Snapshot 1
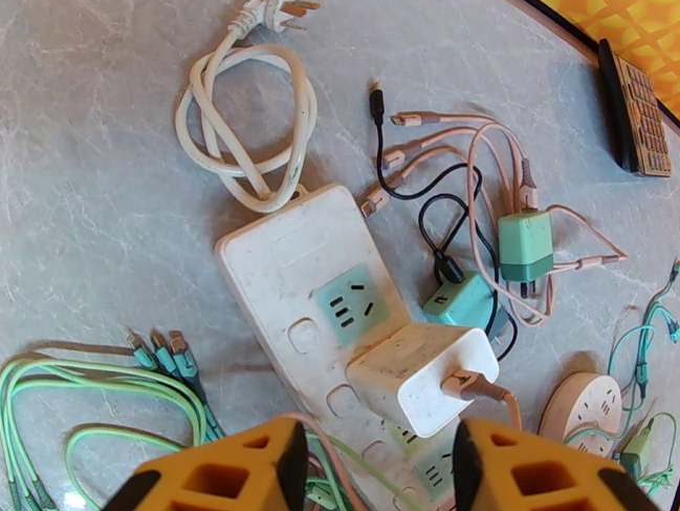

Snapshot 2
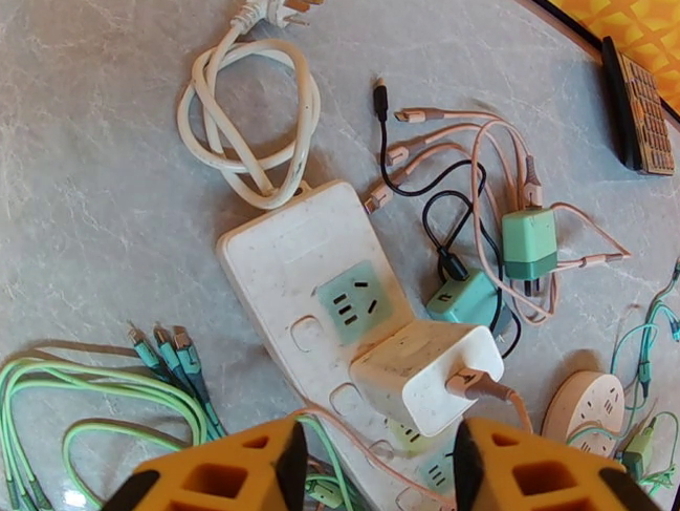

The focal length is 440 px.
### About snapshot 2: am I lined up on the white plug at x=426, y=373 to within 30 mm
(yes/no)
no

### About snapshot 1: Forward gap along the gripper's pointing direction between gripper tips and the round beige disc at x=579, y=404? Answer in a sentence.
Looking down the gripper's axis, the fingertips are behind the round beige disc at x=579, y=404 by 143 mm.

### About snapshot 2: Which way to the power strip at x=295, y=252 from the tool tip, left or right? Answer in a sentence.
The lateral correction needed for the power strip at x=295, y=252 is to the left.

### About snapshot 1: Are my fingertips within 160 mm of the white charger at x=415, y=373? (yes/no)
yes

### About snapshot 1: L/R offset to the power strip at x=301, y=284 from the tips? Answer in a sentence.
The lateral move that lines the hand up with the power strip at x=301, y=284 is 38 mm left.

